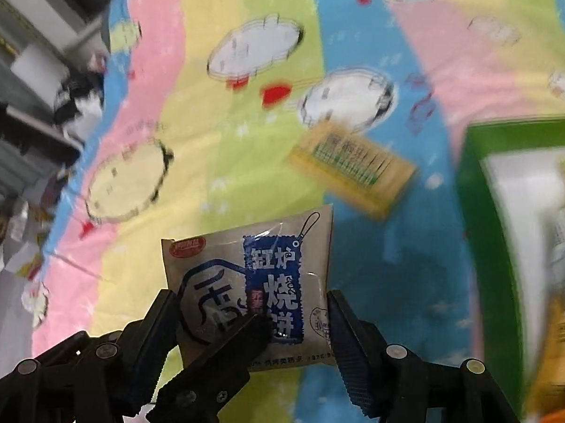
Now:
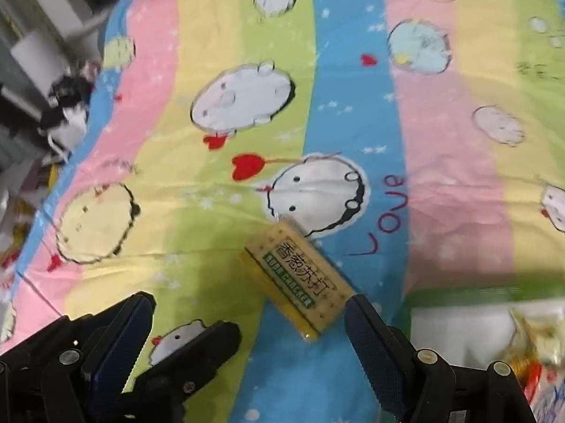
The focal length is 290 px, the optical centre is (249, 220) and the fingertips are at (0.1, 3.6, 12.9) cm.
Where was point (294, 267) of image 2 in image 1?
[346, 153]
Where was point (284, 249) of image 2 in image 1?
[332, 140]
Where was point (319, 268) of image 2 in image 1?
[371, 149]
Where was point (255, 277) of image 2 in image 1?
[310, 169]
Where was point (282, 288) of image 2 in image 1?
[340, 172]
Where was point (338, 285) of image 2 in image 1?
[394, 160]
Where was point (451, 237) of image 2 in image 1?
[480, 115]
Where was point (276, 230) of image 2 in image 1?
[320, 128]
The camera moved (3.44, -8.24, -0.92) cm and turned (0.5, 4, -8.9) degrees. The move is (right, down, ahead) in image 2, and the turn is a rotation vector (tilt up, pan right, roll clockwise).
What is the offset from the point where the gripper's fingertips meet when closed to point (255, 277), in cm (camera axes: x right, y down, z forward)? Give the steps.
Same point in image 1: (310, 169)
Lens distortion: small
Without the rotation = (310, 169) rotated by (-0.5, -4, 8.9) degrees = (296, 181)
Shift in y = 181 − 277 = -96 px
Pixels from centre = 181 − 220 = -39 px
Depth = (focal length × move down − pixels from centre × move ahead) ÷ shift = (290 × (-8.24) − (-39) × (-0.92)) ÷ (-96) = (-2389.6 − 35.88) ÷ (-96) = -2425.48 ÷ (-96) = 25.3 cm
Right of the camera = (x − centre x) × depth ÷ focal length = (255 − 249) × 25.3 ÷ 290 = 0.5 cm
Down from the camera = (y − centre y) × depth ÷ focal length = (277 − 220) × 25.3 ÷ 290 = 5.0 cm
Offset = (right, down, depth) − fingertips = (0.5, 5.0, 25.3) − (0.1, 3.6, 12.9) = (0.4, 1.4, 12.4) cm
Between the fingers? no
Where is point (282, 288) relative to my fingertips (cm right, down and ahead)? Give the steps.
Same point in image 1: (340, 172)
Lens distortion: small
Without the rotation = (340, 172) rotated by (-0.5, -4, 8.9) degrees = (324, 188)
Shift in y = 188 − 288 = -100 px
Pixels from centre = 188 − 220 = -32 px
Depth = (focal length × move down − pixels from centre × move ahead) ÷ shift = (290 × (-8.24) − (-32) × (-0.92)) ÷ (-100) = (-2389.6 − 29.44) ÷ (-100) = -2419.04 ÷ (-100) = 24.2 cm
Right of the camera ≈ 2.8 cm
Down from the camera ≈ 5.9 cm
Offset = (right, down, depth) − fingertips = (2.8, 5.9, 24.2) − (0.1, 3.6, 12.9) = (2.7, 2.3, 11.3) cm
Between the fingers? no
